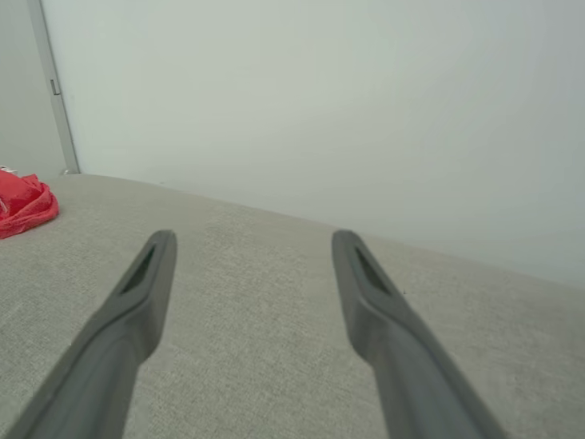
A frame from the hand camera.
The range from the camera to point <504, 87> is 20.3 inches.
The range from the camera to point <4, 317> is 11.4 inches.
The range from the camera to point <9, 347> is 10.4 inches.
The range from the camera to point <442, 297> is 13.8 inches.
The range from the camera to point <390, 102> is 22.8 inches.
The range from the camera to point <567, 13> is 18.2 inches.
